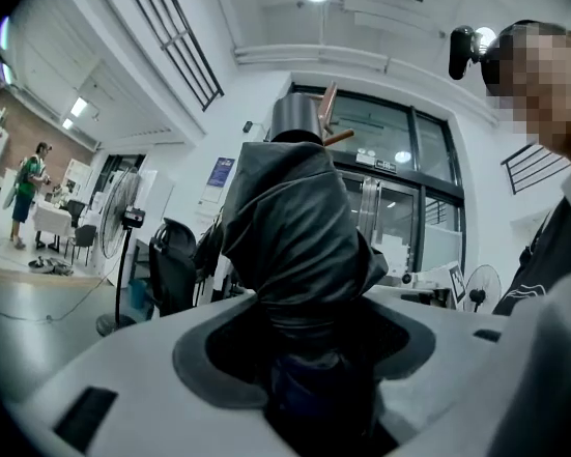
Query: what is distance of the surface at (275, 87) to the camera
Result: Approximately 86.0 inches.
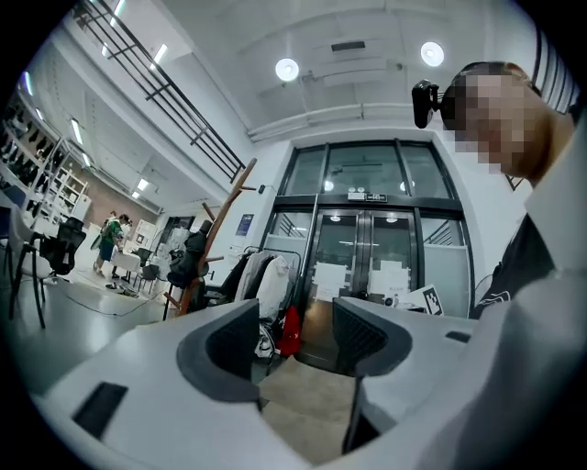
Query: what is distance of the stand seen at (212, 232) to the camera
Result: Approximately 20.7 inches.
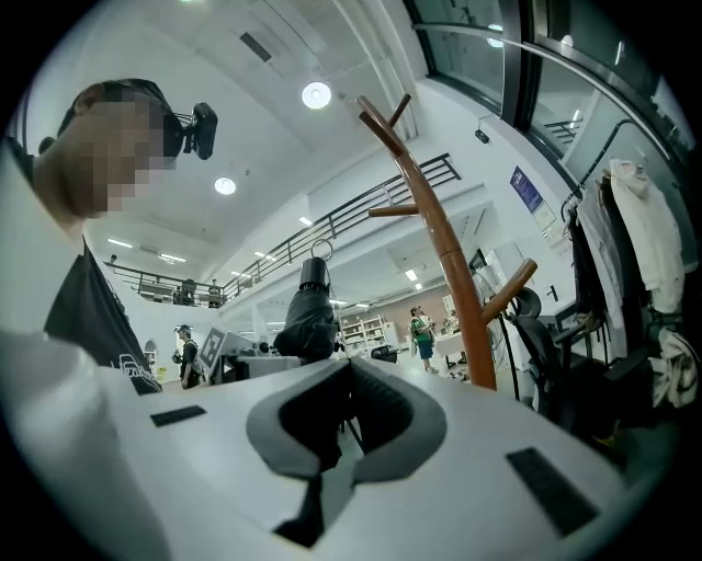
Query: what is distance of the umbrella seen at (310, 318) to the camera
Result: Approximately 7.2 inches.
